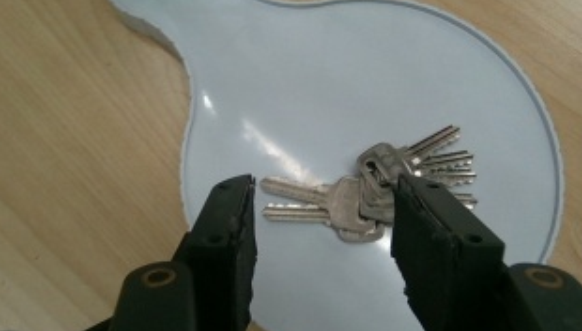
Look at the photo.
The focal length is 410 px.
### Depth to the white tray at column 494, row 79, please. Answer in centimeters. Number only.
19.2

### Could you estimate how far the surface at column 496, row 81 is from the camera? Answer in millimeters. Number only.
192

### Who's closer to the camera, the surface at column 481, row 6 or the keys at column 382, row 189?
keys at column 382, row 189

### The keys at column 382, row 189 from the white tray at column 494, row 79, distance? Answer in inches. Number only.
3.1

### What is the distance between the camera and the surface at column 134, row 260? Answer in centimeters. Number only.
18.7

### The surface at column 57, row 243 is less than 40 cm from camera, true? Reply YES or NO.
YES

